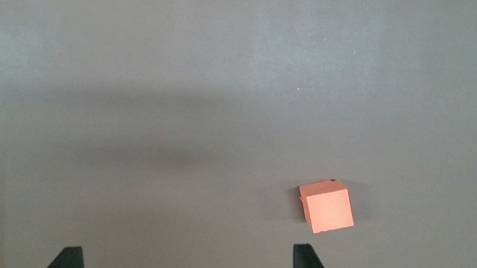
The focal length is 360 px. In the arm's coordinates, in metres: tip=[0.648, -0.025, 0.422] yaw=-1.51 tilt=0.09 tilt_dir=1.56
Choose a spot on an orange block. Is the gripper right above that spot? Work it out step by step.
Orange block: pixel (326, 201)
Where the gripper would land: (227, 128)
Gap right in the image ≈ 0.149 m
Gap up in the image ≈ -0.101 m
Image right, in the arm's axes = (cos(yaw), sin(yaw)) = (cos(-1.51), sin(-1.51)) = (0.061, -0.998)
Image up, in the arm's axes = (-sin(yaw), cos(yaw)) = (0.998, 0.061)
Move = gap right × image right + gap up × image up = 0.149 × (0.061, -0.998) + (-0.101) × (0.998, 0.061) = (-0.092, -0.155) m
Goal = tip + move = (0.648, -0.025) + (-0.092, -0.155) = (0.556, -0.180) m
Distance to move = √((-0.092)² + (-0.155)²) = 0.180 m
Lined up (within 0.02 m)? 0.180 ≥ 0.02, so no
